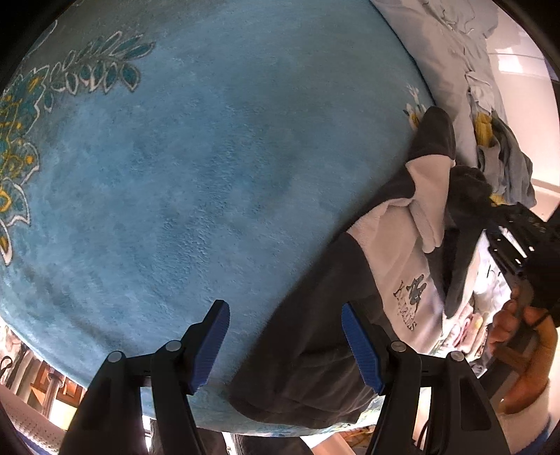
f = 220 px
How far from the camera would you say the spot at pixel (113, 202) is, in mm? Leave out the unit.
107
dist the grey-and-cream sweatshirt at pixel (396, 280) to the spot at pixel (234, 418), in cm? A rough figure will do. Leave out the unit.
26
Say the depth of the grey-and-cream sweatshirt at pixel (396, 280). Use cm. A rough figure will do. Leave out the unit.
23
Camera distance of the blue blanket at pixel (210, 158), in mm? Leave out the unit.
131
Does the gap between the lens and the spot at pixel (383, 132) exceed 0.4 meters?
No.
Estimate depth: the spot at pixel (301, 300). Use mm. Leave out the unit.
182
